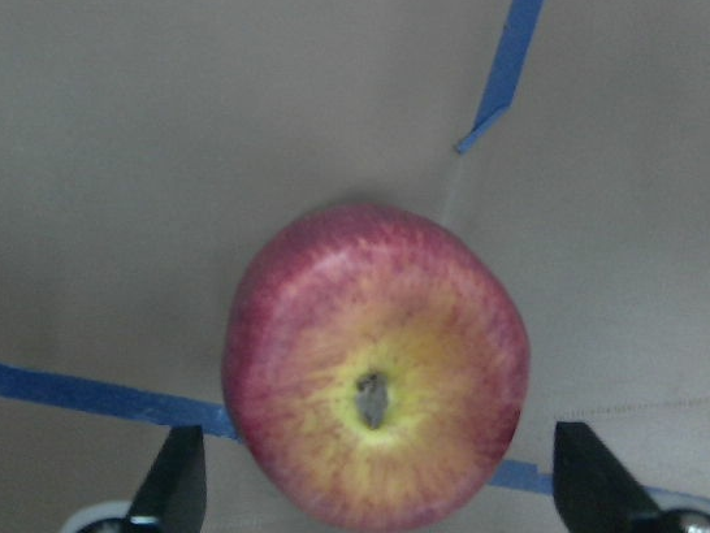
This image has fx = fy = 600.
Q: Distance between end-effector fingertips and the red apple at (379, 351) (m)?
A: 0.039 m
